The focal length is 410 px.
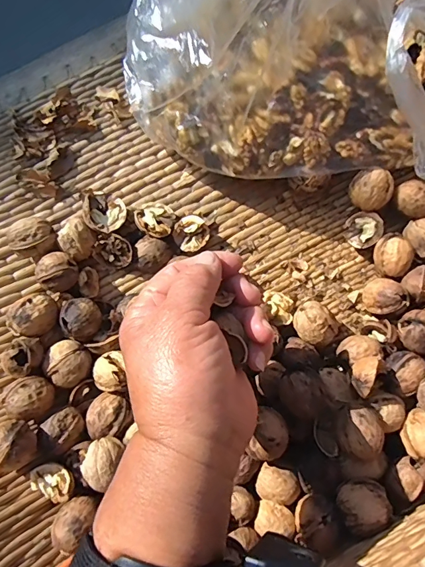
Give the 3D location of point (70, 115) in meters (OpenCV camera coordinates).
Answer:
(-0.123, -0.145, 0.354)

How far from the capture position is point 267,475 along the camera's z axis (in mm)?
290

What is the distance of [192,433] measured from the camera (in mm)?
170

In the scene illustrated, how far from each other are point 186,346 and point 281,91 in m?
0.235

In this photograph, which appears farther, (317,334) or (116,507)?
(317,334)

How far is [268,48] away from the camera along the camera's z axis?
12.95 inches

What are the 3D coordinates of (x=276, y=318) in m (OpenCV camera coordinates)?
(0.051, 0.028, 0.328)

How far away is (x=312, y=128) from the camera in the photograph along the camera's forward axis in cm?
32.4

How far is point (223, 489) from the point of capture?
0.182 meters

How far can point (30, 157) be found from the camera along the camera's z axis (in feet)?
1.142

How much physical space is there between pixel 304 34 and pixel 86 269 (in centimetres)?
25.7

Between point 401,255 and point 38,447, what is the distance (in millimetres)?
302

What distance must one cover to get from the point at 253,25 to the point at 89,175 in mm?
180

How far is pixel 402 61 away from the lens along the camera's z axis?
0.239m

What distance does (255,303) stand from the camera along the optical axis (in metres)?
0.237

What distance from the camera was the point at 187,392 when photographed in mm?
174

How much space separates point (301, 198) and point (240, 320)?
0.162 m

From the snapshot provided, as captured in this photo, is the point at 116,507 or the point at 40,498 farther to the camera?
the point at 40,498

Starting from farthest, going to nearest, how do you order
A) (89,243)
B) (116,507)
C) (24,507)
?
(89,243) → (24,507) → (116,507)

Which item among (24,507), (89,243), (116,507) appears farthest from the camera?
(89,243)

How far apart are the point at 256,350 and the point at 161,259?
0.453ft

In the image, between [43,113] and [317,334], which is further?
[43,113]

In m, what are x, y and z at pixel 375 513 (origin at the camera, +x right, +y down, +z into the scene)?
(0.103, 0.146, 0.258)
